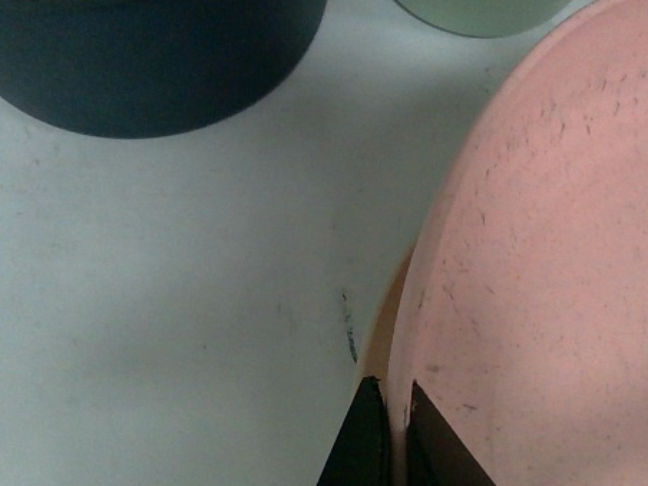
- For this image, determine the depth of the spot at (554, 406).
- 132 mm.
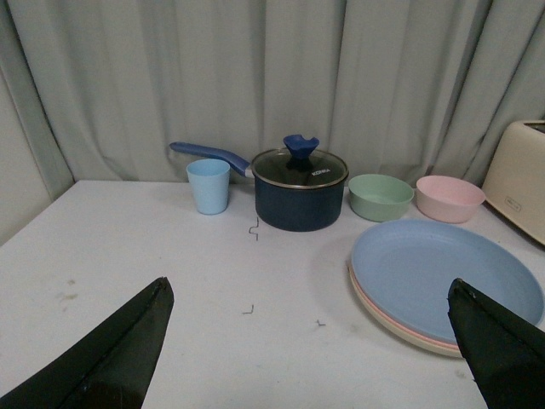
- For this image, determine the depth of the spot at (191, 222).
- 596 mm.
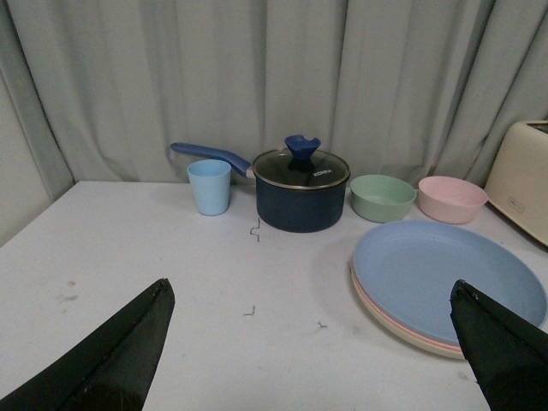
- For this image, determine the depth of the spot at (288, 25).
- 531 mm.
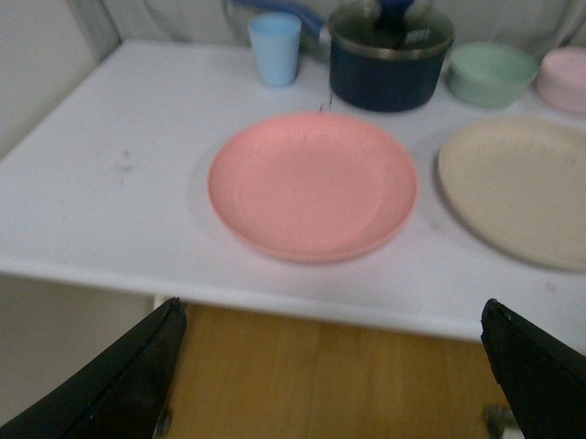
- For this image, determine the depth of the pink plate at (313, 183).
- 425 mm.
